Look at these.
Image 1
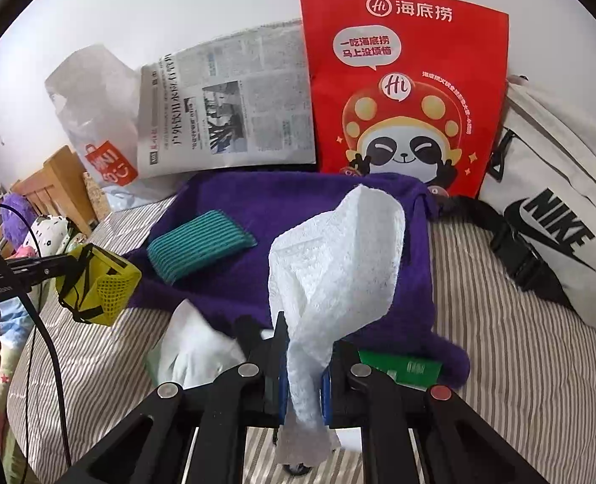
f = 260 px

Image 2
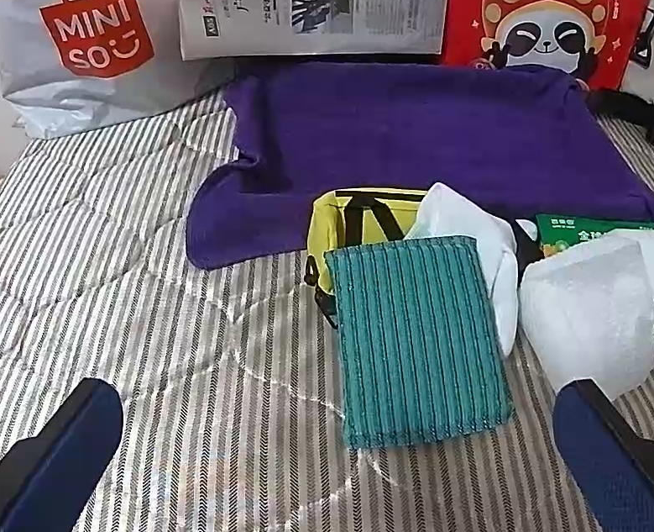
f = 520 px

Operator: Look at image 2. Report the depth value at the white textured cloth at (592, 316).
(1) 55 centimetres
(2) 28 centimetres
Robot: (2) 28 centimetres
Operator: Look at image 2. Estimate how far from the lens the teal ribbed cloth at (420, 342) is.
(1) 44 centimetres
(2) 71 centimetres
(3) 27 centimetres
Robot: (3) 27 centimetres
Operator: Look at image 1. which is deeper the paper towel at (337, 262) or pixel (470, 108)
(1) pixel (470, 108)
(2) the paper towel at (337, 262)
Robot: (1) pixel (470, 108)
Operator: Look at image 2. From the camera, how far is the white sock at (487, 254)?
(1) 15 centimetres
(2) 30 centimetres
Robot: (2) 30 centimetres
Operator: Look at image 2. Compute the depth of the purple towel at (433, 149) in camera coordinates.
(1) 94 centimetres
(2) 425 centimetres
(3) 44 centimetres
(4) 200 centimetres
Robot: (3) 44 centimetres
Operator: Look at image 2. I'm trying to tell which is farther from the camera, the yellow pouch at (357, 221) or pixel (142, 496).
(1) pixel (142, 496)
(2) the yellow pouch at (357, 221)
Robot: (2) the yellow pouch at (357, 221)
